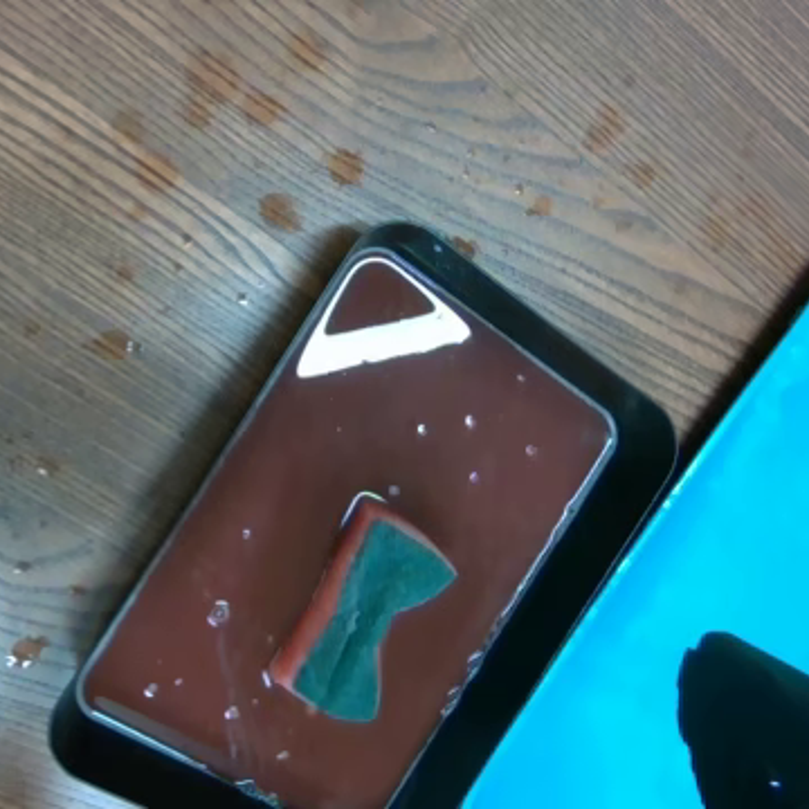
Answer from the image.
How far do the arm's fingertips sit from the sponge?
Roughly 25.8 centimetres.
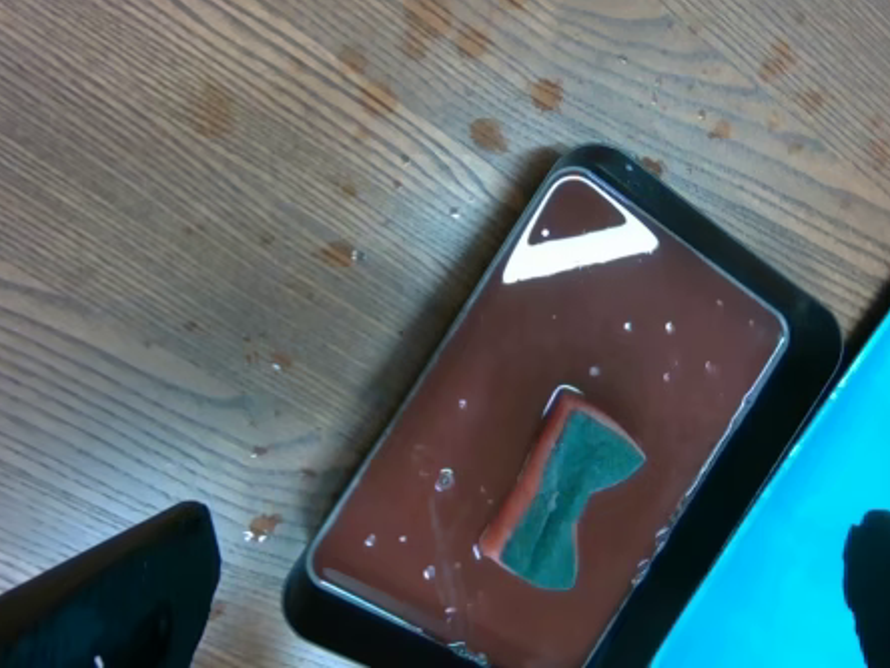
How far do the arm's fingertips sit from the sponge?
Roughly 25.7 centimetres.
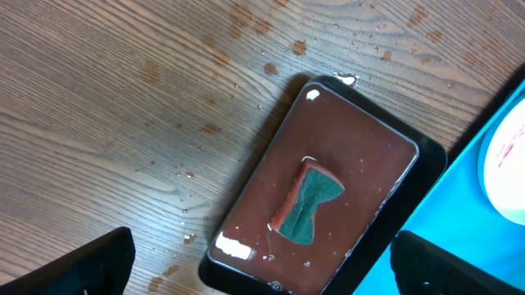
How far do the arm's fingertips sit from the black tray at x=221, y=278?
Roughly 27.2 centimetres.
